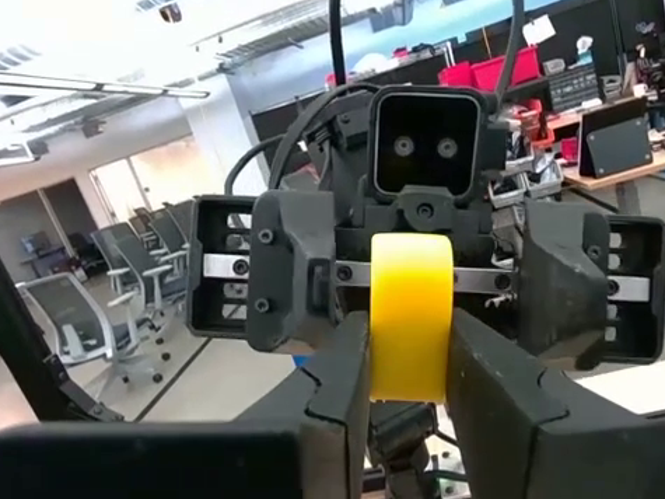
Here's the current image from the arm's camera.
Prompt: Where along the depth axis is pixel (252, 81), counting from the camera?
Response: around 500 cm

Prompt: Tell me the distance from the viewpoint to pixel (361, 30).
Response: around 451 cm

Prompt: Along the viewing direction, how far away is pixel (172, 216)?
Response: around 481 cm

